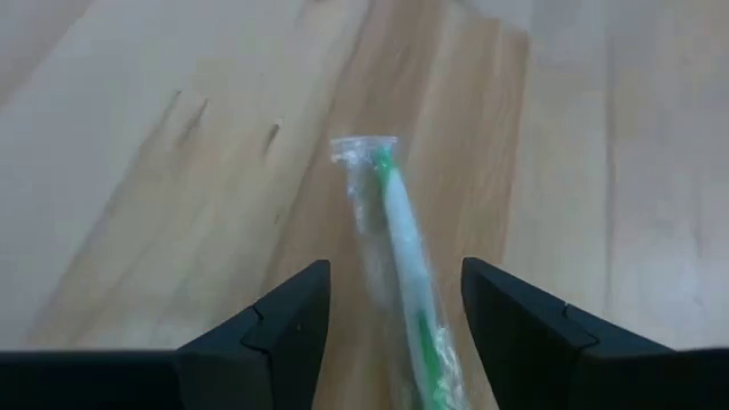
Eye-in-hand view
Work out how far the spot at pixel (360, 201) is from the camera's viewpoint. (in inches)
5.2 in
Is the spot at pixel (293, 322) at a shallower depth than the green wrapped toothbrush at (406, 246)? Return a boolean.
True
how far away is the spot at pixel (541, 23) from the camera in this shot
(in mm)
185 mm
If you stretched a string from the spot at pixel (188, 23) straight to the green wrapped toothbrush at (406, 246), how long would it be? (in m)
0.119 m
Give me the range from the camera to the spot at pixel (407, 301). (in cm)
11.9 cm
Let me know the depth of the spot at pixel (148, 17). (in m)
0.138 m
